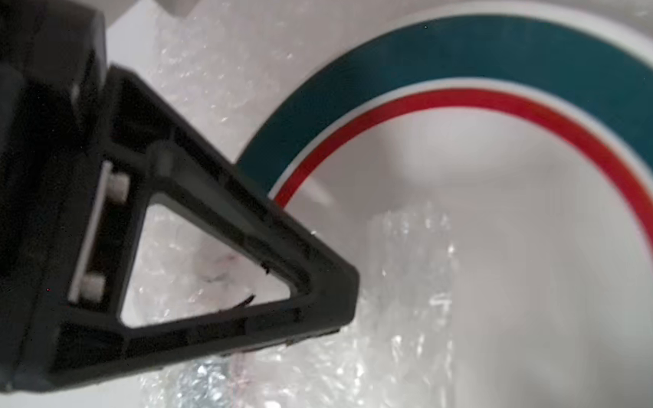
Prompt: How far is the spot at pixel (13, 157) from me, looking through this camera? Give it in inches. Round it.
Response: 4in

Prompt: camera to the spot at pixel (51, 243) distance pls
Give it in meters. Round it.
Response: 0.10m

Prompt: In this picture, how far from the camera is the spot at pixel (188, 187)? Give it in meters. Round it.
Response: 0.12m

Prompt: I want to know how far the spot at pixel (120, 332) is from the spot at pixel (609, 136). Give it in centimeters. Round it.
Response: 13cm

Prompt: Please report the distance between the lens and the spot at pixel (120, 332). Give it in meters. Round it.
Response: 0.11m

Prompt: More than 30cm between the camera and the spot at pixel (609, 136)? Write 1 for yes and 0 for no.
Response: 0

